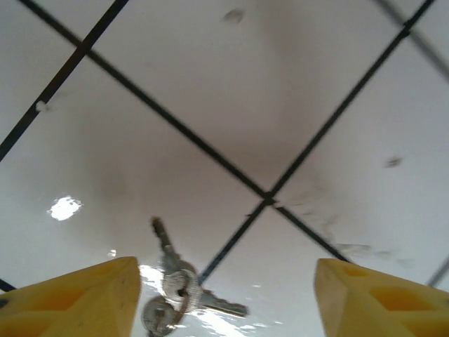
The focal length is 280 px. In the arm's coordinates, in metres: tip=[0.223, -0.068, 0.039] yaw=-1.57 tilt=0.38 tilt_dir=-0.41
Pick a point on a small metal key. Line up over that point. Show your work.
Small metal key: at (179, 283)
Where the gripper would land: (215, 237)
Offset right in the image ~ -0.017 m
Offset up in the image ~ -0.022 m
Image right, in the arm's axes = (cos(yaw), sin(yaw)) = (cos(-1.57), sin(-1.57)) = (0.001, -1.000)
Image up, in the arm's axes = (-sin(yaw), cos(yaw)) = (1.000, 0.001)
Move = offset right * image right + offset up * image up = -0.017 * (0.001, -1.000) + (-0.022) * (1.000, 0.001) = (-0.022, 0.017) m
Target = tip + move = (0.223, -0.068) + (-0.022, 0.017) = (0.201, -0.051) m
Length of the move = sqrt((-0.022)**2 + 0.017**2) = 0.028 m
Lined up before the move (within 0.02 m)? 0.028 >= 0.02, so no
